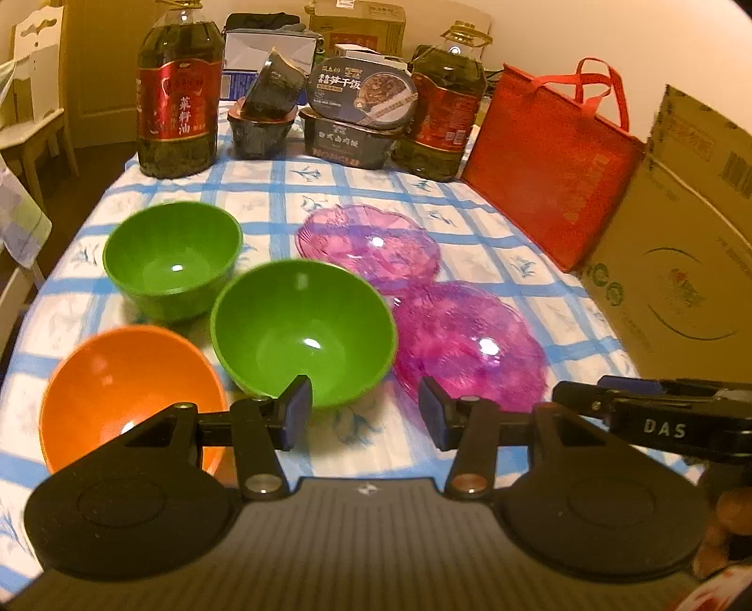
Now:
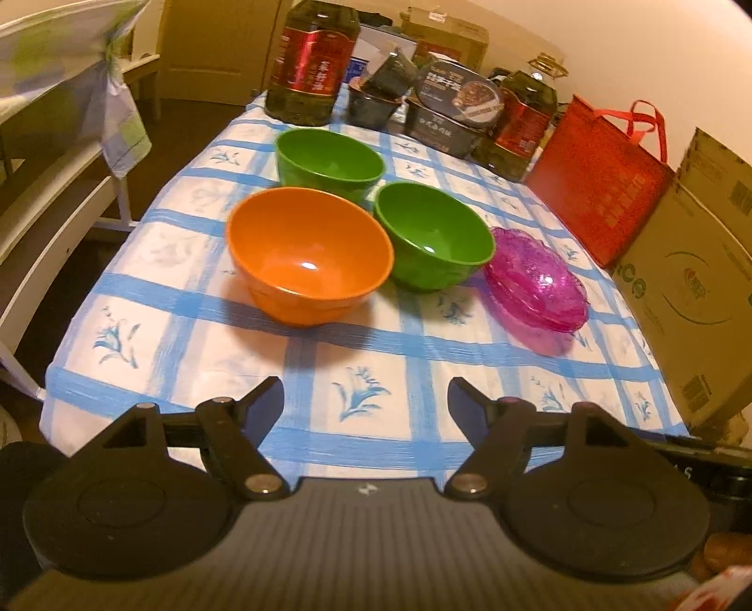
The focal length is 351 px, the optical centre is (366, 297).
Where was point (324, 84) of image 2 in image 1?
[191, 124]
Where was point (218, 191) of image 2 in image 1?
[72, 313]
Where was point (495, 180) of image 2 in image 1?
[422, 187]
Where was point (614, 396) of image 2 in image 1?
hidden
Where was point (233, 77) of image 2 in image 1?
hidden
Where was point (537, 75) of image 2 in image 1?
[455, 49]
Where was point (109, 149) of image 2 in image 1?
[9, 241]
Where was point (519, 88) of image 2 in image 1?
[434, 69]
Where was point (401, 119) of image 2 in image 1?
[301, 134]
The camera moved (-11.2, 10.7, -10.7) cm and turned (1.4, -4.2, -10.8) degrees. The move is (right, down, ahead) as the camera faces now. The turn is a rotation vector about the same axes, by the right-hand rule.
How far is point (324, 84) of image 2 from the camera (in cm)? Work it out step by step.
Same point in image 1: (191, 124)
Lens distortion: too large to triangulate
Estimated depth: about 61.4 cm
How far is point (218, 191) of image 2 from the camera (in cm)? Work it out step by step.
Same point in image 1: (72, 313)
Lens distortion: too large to triangulate
Estimated depth: about 42.7 cm
